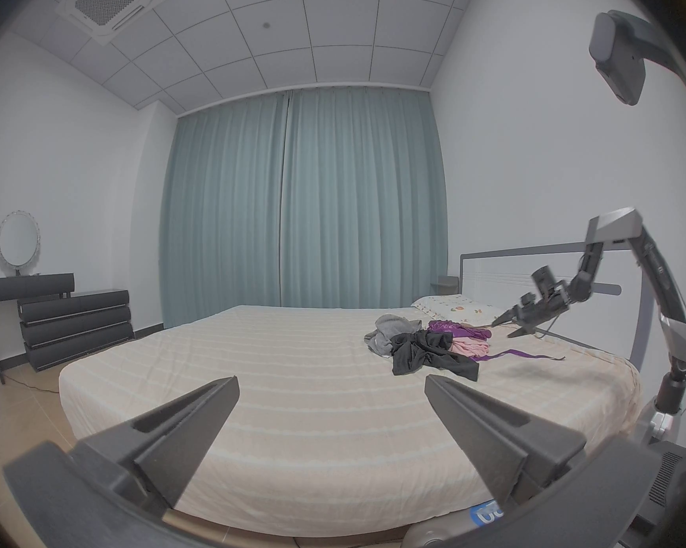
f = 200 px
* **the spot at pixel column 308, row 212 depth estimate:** 2.0 meters.
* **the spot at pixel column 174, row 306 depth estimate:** 2.0 meters.
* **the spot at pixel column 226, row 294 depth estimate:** 2.0 meters.
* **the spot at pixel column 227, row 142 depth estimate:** 1.9 meters.
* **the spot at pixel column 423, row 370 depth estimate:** 0.6 meters.
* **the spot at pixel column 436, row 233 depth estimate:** 2.0 meters.
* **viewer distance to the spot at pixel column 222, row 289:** 2.0 meters.
